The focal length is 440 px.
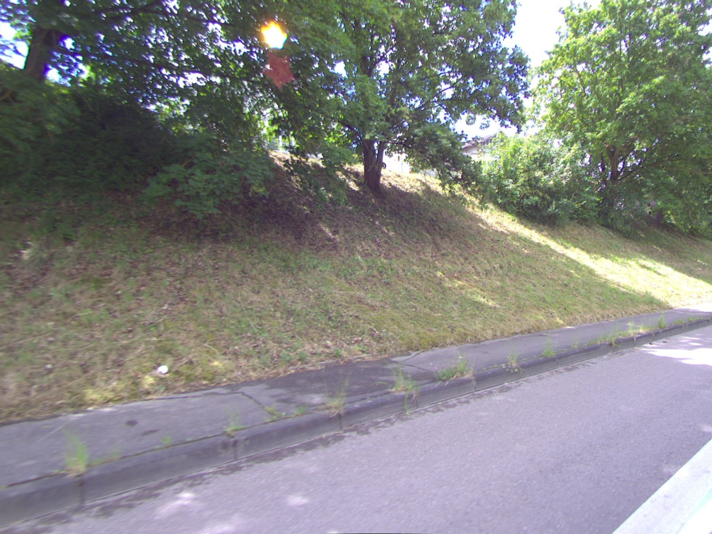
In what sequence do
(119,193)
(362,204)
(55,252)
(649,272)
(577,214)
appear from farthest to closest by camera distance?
(577,214) > (649,272) > (362,204) > (119,193) > (55,252)

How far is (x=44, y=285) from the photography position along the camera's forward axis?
20.0ft

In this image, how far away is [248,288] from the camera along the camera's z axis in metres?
7.26

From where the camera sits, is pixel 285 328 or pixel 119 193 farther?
pixel 119 193

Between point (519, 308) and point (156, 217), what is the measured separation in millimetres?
7773

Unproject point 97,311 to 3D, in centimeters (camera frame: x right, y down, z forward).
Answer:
(-315, 52, 558)

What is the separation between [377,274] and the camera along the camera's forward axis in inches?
384

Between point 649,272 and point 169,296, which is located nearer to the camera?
point 169,296

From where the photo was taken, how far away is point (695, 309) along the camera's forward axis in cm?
1283

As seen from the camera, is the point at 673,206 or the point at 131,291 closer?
the point at 131,291

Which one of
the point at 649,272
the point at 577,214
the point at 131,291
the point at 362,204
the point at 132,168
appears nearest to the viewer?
the point at 131,291

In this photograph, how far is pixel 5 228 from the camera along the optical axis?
6.86 m

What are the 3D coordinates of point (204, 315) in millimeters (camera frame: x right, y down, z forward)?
(-2032, 633, 6086)

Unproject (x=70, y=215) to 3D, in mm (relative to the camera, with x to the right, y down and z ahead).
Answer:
(-4816, -844, 7718)

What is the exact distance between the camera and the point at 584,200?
23040mm

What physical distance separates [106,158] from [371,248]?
601 cm

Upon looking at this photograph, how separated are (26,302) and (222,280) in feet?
8.33

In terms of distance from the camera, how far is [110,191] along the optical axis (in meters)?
9.06

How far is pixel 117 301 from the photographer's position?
19.6 ft

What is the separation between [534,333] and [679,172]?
27558 millimetres

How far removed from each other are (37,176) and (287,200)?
550 centimetres

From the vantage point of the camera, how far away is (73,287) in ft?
19.8

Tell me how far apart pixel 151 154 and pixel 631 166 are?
1299 inches
